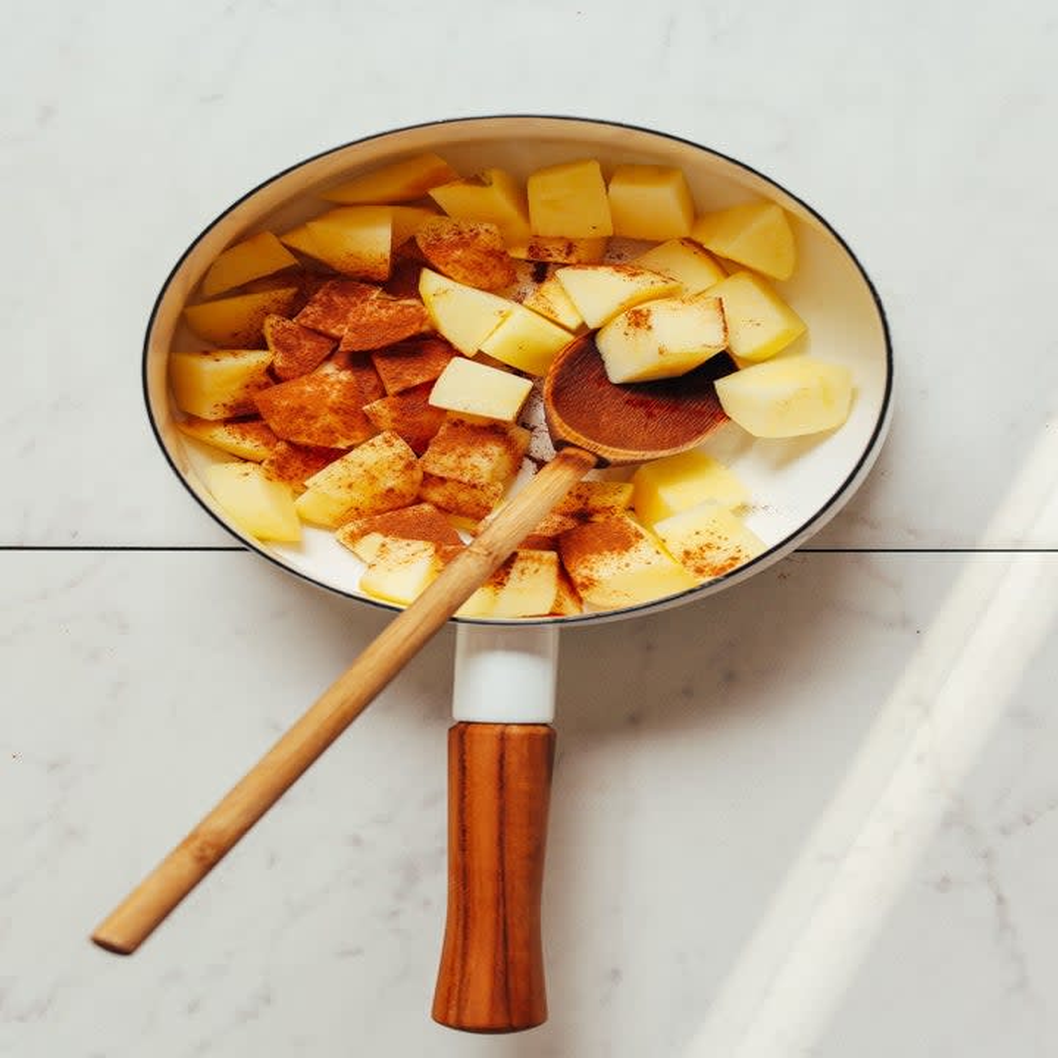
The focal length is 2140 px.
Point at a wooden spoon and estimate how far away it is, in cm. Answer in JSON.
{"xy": [491, 747], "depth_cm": 65.2}
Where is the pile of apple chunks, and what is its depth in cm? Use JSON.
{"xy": [459, 360], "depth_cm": 70.1}
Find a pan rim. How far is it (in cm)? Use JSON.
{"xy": [570, 619], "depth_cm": 65.0}
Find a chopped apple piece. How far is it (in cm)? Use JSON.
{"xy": [788, 397], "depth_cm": 68.9}
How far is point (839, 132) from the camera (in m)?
0.738
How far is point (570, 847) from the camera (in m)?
0.725
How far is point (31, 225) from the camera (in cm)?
75.0
